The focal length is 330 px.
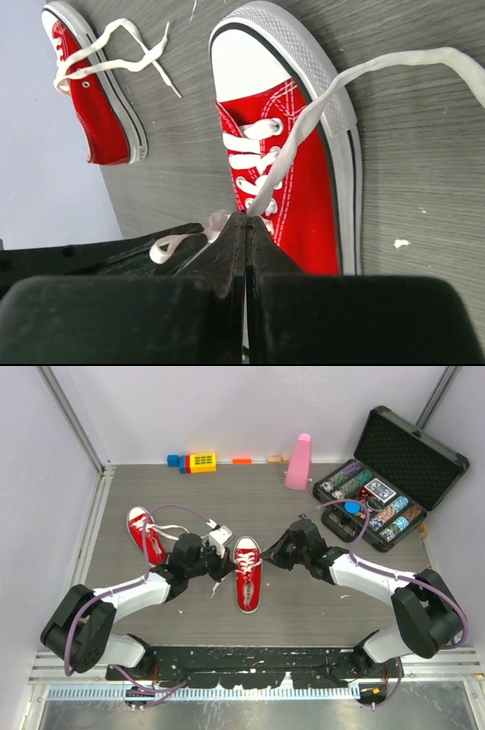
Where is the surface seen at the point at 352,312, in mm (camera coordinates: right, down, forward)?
(11, 13, 31)

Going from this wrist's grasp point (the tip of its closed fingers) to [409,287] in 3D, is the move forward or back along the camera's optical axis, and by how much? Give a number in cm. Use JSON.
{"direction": "back", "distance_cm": 11.7}

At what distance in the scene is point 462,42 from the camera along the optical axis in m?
0.141

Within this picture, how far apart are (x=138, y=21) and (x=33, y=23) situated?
0.394m

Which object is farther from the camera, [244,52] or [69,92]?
[69,92]

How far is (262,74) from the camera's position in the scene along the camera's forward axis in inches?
7.15

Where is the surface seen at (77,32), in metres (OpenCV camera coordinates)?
(-0.209, -0.190, 0.420)

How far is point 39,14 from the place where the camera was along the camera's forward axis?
611 millimetres

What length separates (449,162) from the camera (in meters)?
0.160

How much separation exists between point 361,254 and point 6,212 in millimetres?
637

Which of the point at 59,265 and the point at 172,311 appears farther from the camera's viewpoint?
the point at 59,265

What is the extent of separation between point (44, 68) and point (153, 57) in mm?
409

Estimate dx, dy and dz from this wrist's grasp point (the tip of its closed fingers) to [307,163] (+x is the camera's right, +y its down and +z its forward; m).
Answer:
(0.034, -0.028, 0.031)

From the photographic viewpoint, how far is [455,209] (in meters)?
0.165

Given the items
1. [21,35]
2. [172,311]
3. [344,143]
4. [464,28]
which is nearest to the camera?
[172,311]

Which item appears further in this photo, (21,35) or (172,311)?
(21,35)

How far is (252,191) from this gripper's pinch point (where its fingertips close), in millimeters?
65

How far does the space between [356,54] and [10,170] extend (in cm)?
64.4

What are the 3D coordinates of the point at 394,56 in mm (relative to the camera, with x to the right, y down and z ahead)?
(77, -64, 163)

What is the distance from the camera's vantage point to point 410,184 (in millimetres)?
180

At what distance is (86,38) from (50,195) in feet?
1.153

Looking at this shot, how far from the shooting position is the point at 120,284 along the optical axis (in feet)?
0.111

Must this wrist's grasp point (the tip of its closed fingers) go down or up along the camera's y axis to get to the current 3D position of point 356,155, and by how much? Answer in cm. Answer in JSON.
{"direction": "up", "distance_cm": 3.2}

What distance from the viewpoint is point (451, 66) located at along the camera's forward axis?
14.6 centimetres

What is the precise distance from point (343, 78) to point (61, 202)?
64.3cm

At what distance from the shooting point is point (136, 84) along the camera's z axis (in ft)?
1.315

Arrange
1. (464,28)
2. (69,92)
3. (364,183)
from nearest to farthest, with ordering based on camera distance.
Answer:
(464,28) < (364,183) < (69,92)
